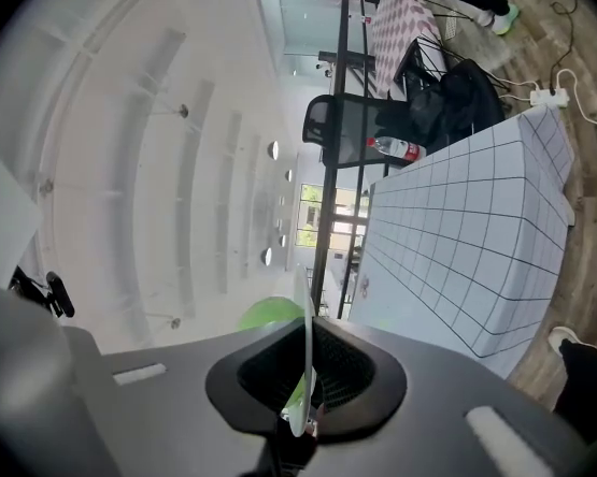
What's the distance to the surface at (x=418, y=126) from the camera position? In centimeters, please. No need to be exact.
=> about 51 centimeters
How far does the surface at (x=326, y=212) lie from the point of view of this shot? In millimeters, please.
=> about 999 millimeters
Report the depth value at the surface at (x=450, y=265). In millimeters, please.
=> about 281 millimeters
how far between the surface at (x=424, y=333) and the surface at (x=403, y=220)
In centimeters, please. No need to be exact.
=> about 37 centimeters
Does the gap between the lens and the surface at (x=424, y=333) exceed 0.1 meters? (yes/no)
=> yes
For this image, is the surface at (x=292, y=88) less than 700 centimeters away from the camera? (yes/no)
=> yes
